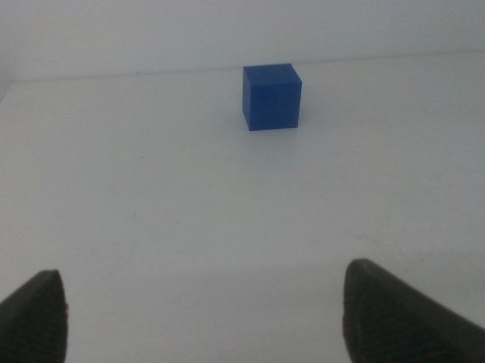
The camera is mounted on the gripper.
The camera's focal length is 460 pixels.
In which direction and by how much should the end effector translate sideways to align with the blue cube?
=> 0.073 m to the right
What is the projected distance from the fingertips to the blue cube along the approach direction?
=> 0.343 m
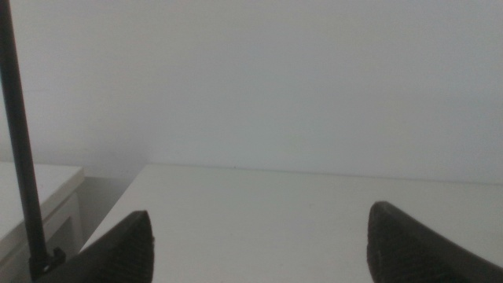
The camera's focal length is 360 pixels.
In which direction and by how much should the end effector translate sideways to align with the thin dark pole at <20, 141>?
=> 0.256 m to the left
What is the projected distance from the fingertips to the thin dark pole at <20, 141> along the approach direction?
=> 0.265 m
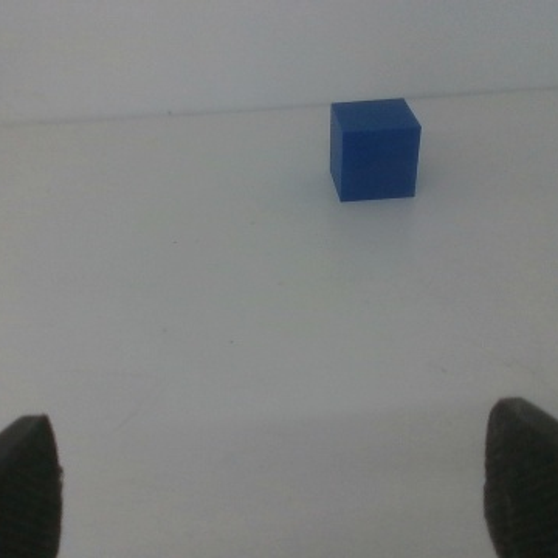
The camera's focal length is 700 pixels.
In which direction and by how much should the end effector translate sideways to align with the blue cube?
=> 0.073 m to the right
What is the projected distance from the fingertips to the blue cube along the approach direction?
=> 0.343 m
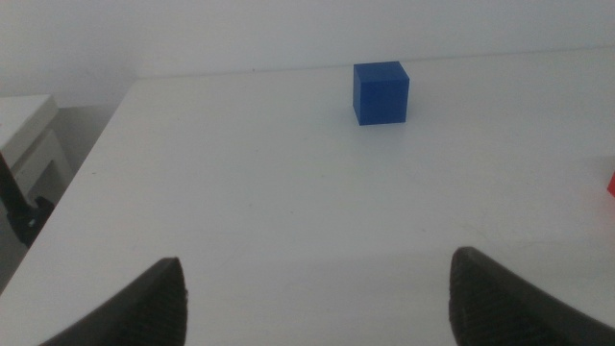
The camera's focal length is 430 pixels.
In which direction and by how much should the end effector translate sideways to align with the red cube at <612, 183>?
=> 0.246 m to the right
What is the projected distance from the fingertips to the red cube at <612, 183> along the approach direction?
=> 0.230 m
